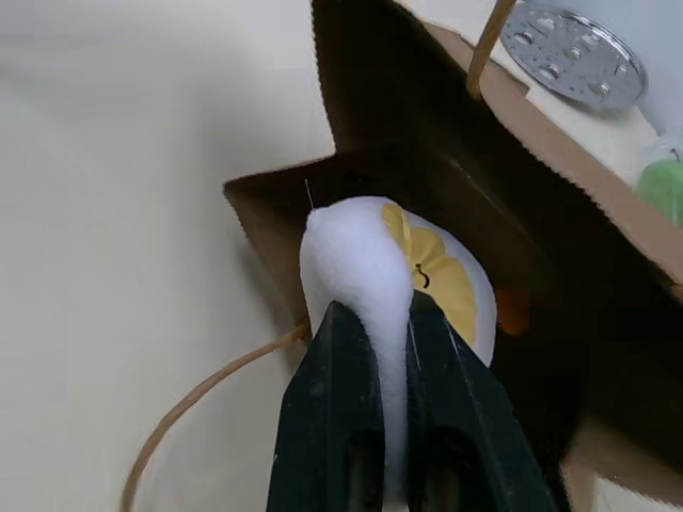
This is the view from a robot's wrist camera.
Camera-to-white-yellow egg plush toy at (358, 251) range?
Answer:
Approximately 0.080 meters.
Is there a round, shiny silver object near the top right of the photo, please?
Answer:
Yes, there is a round, shiny silver object near the top right.
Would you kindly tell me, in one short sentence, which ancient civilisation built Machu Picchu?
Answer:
Machu Picchu was built by the Inca civilisation.
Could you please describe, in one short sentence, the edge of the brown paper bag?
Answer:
The top edge of the bag has a jagged, zigzag cut.
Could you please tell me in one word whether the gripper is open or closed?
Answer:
Closed
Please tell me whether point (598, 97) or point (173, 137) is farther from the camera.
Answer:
Point (598, 97).
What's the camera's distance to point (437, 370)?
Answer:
Approximately 0.064 meters.
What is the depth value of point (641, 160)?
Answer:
Approximately 0.413 meters.
